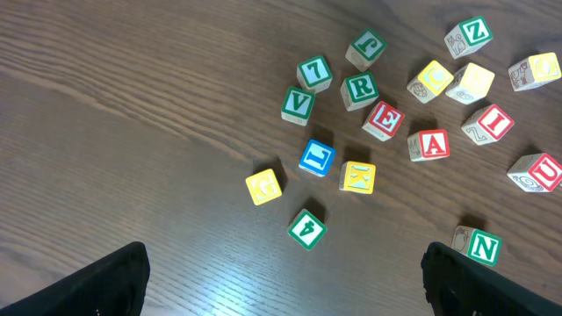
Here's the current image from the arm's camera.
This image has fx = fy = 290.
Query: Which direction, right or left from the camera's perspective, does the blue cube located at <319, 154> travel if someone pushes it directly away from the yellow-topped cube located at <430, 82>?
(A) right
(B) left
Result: B
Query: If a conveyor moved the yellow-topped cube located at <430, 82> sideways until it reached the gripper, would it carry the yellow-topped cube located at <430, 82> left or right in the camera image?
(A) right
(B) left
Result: B
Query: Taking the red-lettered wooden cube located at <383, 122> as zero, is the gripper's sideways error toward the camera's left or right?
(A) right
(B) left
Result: B
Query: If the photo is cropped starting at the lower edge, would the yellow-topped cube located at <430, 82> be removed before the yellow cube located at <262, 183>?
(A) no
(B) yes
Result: A
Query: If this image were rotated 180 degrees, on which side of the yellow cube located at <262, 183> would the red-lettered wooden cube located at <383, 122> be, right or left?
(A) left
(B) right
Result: A
